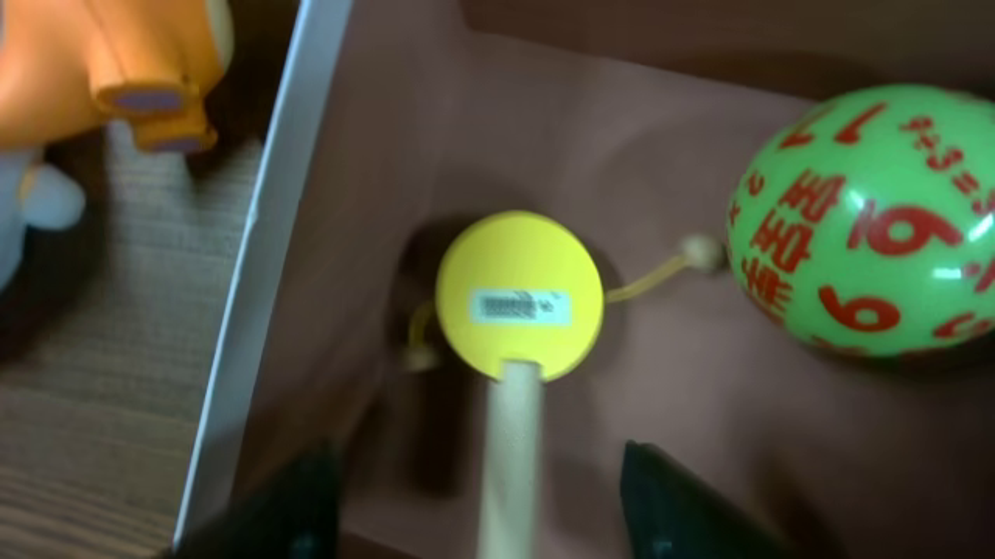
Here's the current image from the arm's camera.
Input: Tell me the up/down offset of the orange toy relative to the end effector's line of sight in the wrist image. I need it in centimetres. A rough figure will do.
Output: up 7
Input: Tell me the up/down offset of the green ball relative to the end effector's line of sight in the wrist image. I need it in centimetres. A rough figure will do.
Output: up 4
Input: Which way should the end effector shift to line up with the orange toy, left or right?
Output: left
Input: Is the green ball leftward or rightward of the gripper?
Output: right
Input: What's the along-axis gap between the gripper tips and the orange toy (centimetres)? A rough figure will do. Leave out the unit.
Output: 8
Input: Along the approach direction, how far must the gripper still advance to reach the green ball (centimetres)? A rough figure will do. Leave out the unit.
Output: 3
